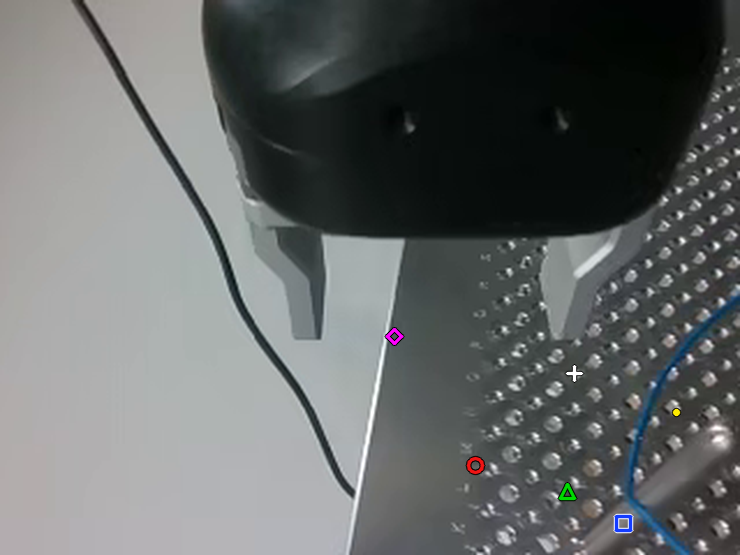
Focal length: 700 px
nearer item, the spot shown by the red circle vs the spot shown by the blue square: spot shown by the blue square
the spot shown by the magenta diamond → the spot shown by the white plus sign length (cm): 10.0
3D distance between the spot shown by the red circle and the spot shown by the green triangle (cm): 4.6
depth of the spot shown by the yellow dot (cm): 37.0
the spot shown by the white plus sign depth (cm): 37.9
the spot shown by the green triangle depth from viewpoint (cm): 34.3
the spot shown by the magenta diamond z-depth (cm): 39.1
